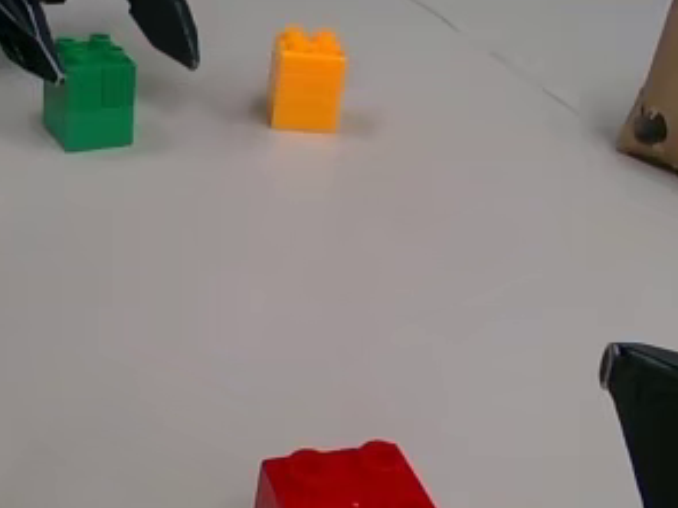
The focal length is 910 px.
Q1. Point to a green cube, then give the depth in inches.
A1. <88, 93>, 14.0 in

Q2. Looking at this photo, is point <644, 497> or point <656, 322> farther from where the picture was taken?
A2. point <656, 322>

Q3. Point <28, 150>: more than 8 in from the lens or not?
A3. yes

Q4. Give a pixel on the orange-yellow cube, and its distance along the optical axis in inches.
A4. <304, 77>, 16.1 in

